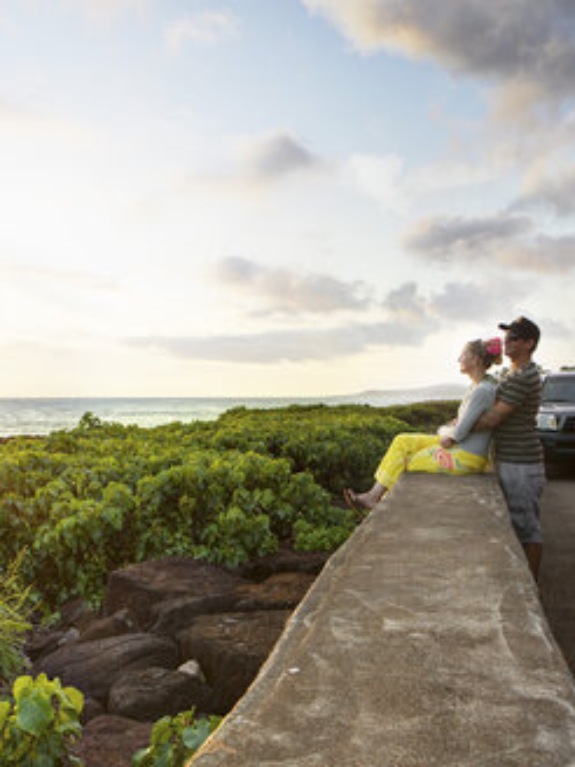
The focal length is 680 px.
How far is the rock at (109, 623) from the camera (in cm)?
441.4
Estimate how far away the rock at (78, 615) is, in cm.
514.5
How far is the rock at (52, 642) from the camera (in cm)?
475.8
